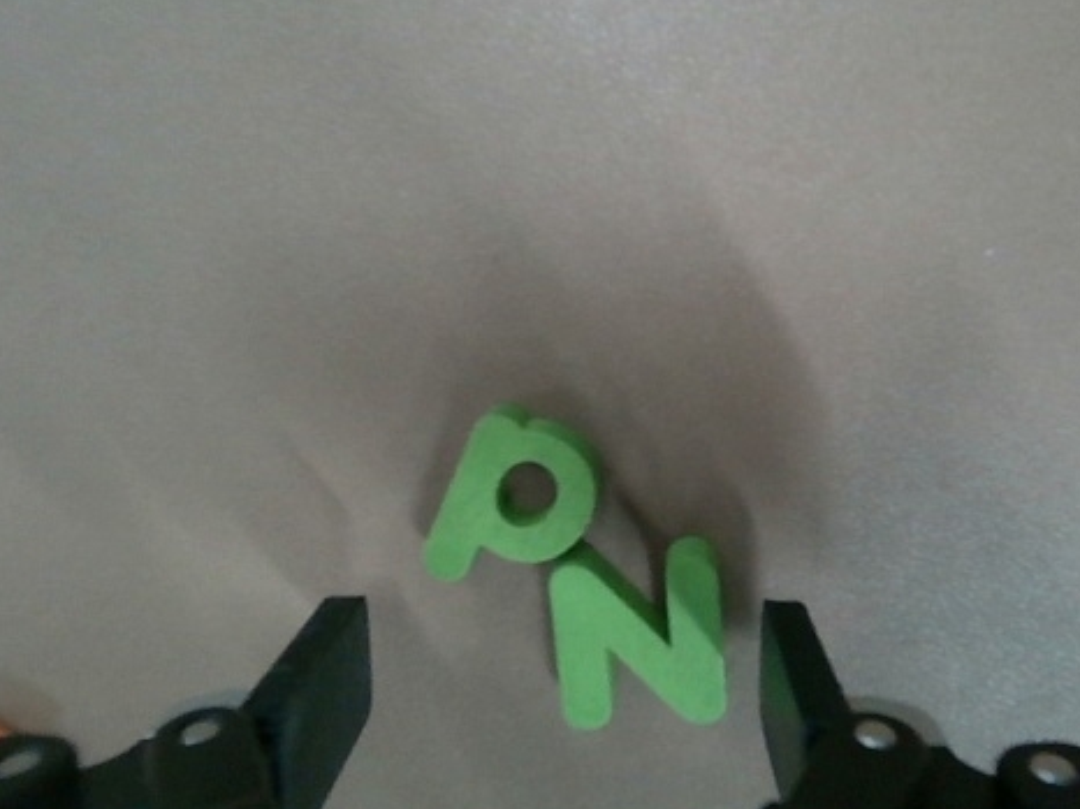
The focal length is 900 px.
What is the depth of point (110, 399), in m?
0.16
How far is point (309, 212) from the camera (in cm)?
15.3
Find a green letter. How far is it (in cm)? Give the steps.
Location: (603, 620)
Edges: (554, 637), (721, 629)
Apparent size = √((721 − 554)² + (637 − 629)²) = 167 px
Physical size ≈ 3.0 cm
Distance from the camera = focal length × physical size / apparent size = 900 × 3.0 / 167 = 16.2 cm
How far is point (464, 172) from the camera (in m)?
0.15
